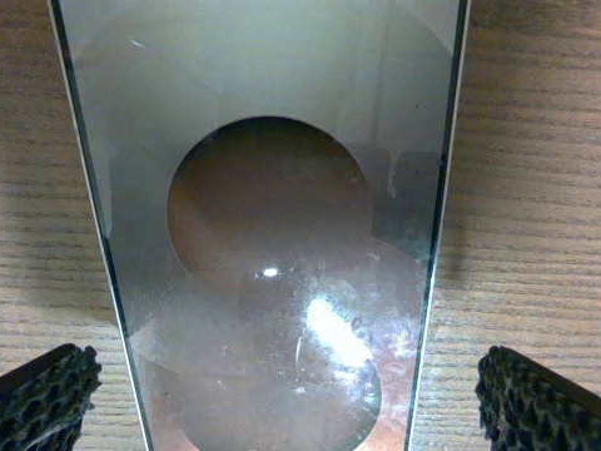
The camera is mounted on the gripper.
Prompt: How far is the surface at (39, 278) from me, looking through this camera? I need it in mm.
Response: Approximately 102 millimeters

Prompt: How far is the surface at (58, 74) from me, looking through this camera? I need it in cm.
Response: Approximately 8.4 centimeters

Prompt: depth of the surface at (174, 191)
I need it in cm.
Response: Approximately 8.6 centimeters

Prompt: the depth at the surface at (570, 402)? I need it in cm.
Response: Approximately 6.9 centimeters

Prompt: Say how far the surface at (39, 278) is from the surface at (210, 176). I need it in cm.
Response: Approximately 5.6 centimeters

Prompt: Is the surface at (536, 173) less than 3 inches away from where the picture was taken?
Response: No

